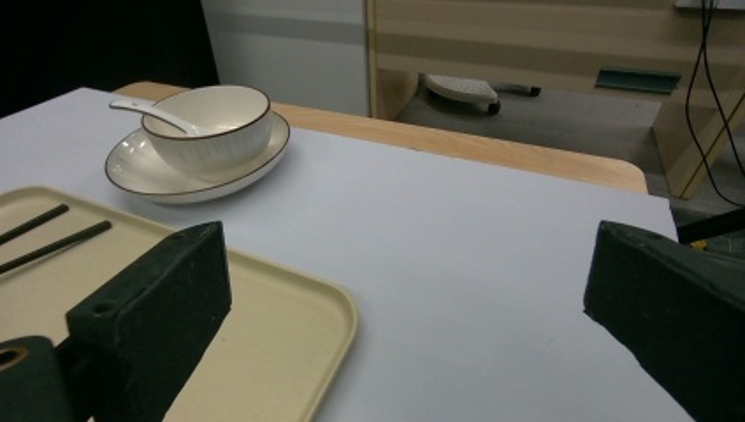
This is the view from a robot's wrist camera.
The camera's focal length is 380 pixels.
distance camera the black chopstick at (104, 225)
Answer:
324 mm.
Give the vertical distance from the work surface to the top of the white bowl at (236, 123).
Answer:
73 mm.
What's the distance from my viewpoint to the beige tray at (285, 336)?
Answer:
245 mm.
